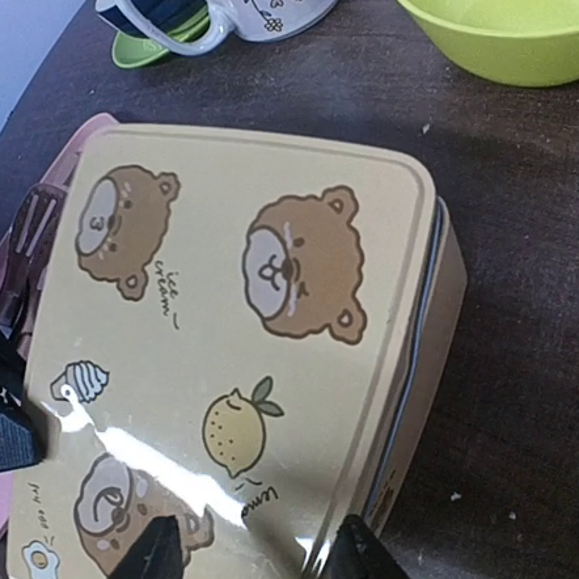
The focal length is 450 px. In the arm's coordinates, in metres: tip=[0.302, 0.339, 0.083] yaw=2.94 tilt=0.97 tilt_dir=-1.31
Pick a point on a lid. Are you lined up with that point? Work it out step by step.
Lid: at (219, 347)
Spot straight below the gripper: (268, 534)
Gap right in the image ~ -0.006 m
Gap up in the image ~ 0.046 m
Image right, in the arm's axes = (cos(yaw), sin(yaw)) = (cos(2.94), sin(2.94)) = (-0.980, 0.200)
Image up, in the arm's axes = (-sin(yaw), cos(yaw)) = (-0.200, -0.980)
Move = gap right * image right + gap up * image up = -0.006 * (-0.980, 0.200) + 0.046 * (-0.200, -0.980) = (-0.003, -0.046) m
Goal = tip + move = (0.302, 0.339) + (-0.003, -0.046) = (0.299, 0.293) m
Distance to move = sqrt((-0.003)**2 + (-0.046)**2) = 0.046 m
Lined up (within 0.02 m)? 0.046 >= 0.02, so no
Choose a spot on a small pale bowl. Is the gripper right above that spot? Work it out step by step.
Small pale bowl: at (516, 36)
Spot straight below the gripper: (268, 534)
Gap right in the image ~ 0.096 m
Gap up in the image ~ 0.136 m
Image right, in the arm's axes = (cos(yaw), sin(yaw)) = (cos(2.94), sin(2.94)) = (-0.980, 0.200)
Image up, in the arm's axes = (-sin(yaw), cos(yaw)) = (-0.200, -0.980)
Move = gap right * image right + gap up * image up = 0.096 * (-0.980, 0.200) + 0.136 * (-0.200, -0.980) = (-0.121, -0.114) m
Goal = tip + move = (0.302, 0.339) + (-0.121, -0.114) = (0.181, 0.225) m
Distance to move = sqrt((-0.121)**2 + (-0.114)**2) = 0.166 m
Lined up (within 0.02 m)? 0.166 >= 0.02, so no
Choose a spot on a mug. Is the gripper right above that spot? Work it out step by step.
Mug: at (262, 13)
Spot straight below the gripper: (268, 534)
Gap right in the image ~ -0.010 m
Gap up in the image ~ 0.258 m
Image right, in the arm's axes = (cos(yaw), sin(yaw)) = (cos(2.94), sin(2.94)) = (-0.980, 0.200)
Image up, in the arm's axes = (-sin(yaw), cos(yaw)) = (-0.200, -0.980)
Move = gap right * image right + gap up * image up = -0.010 * (-0.980, 0.200) + 0.258 * (-0.200, -0.980) = (-0.042, -0.255) m
Goal = tip + move = (0.302, 0.339) + (-0.042, -0.255) = (0.260, 0.084) m
Distance to move = sqrt((-0.042)**2 + (-0.255)**2) = 0.258 m
Lined up (within 0.02 m)? 0.258 >= 0.02, so no
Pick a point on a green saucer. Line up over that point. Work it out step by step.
Green saucer: at (131, 51)
Spot straight below the gripper: (268, 534)
Gap right in the image ~ -0.151 m
Gap up in the image ~ 0.354 m
Image right, in the arm's axes = (cos(yaw), sin(yaw)) = (cos(2.94), sin(2.94)) = (-0.980, 0.200)
Image up, in the arm's axes = (-sin(yaw), cos(yaw)) = (-0.200, -0.980)
Move = gap right * image right + gap up * image up = -0.151 * (-0.980, 0.200) + 0.354 * (-0.200, -0.980) = (0.077, -0.377) m
Goal = tip + move = (0.302, 0.339) + (0.077, -0.377) = (0.379, -0.038) m
Distance to move = sqrt(0.077**2 + (-0.377)**2) = 0.385 m
Lined up already (within 0.02 m)? 0.385 >= 0.02, so no
